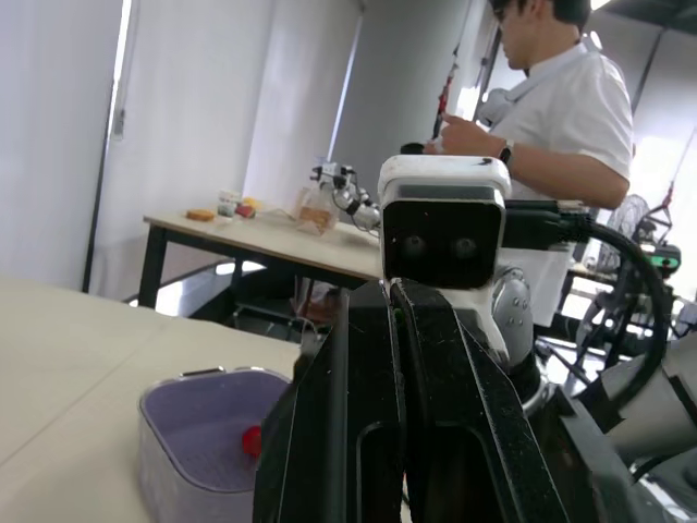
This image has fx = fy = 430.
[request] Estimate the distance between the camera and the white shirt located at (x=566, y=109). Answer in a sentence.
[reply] I'd estimate 88.8 cm.
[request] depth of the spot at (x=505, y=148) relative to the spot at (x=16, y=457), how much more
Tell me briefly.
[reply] Around 49.3 cm, I think.
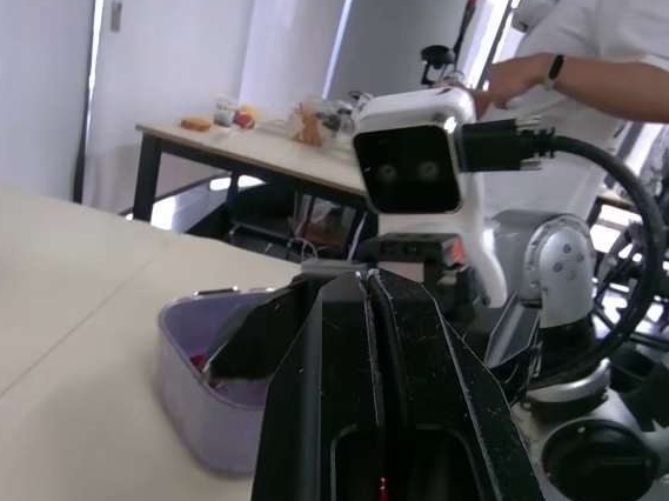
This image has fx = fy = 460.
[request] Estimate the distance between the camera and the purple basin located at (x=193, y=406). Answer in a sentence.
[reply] I'd estimate 31.8 cm.
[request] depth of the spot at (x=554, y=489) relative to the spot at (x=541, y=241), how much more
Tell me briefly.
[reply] Around 4.4 cm, I think.
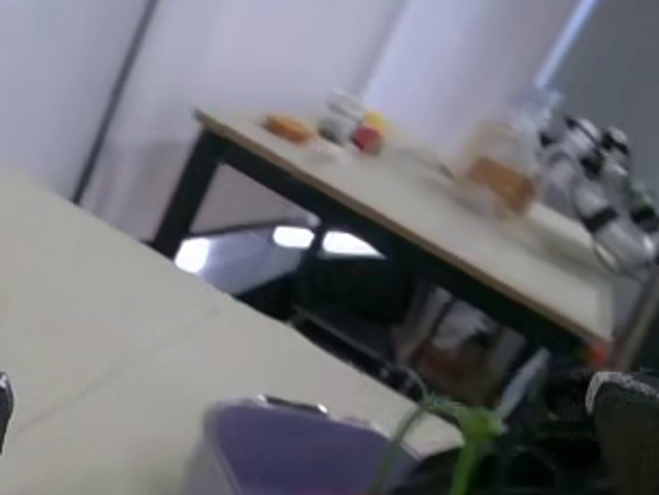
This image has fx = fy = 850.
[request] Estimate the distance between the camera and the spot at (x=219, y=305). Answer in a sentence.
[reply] I'd estimate 77.7 cm.
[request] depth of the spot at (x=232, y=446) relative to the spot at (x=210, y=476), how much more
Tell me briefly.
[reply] Around 7.4 cm, I think.
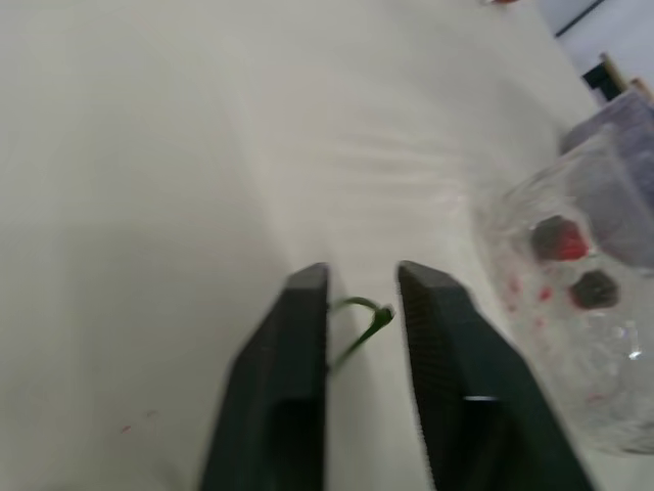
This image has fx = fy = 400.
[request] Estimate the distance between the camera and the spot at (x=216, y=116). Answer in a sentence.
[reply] I'd estimate 14.5 cm.
